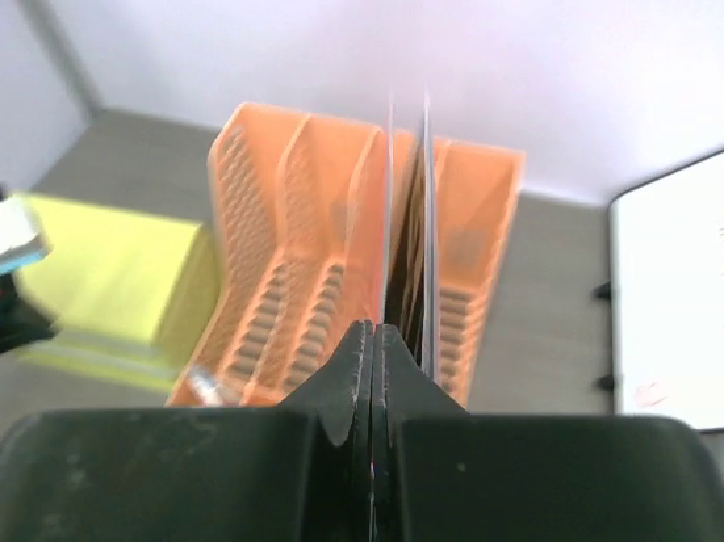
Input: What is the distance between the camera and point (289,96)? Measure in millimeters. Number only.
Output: 871
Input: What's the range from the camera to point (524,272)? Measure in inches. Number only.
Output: 30.7
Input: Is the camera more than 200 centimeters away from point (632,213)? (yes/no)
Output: no
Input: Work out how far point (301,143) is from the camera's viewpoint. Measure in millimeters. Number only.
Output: 600
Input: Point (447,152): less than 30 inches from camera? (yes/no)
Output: yes
